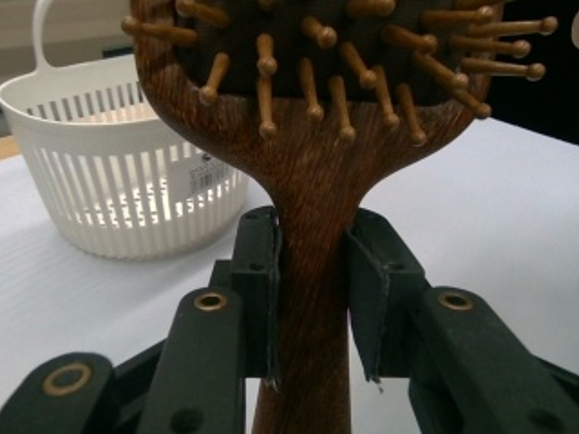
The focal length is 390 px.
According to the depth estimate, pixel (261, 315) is 8 centimetres from the camera.
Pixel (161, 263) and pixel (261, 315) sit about 20 centimetres from each other.
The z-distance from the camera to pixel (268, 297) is 8 centimetres.
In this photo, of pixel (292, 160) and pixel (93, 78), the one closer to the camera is pixel (292, 160).
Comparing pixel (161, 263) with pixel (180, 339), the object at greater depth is pixel (161, 263).
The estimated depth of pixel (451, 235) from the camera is 31 centimetres.
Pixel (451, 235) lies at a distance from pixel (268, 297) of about 26 centimetres.
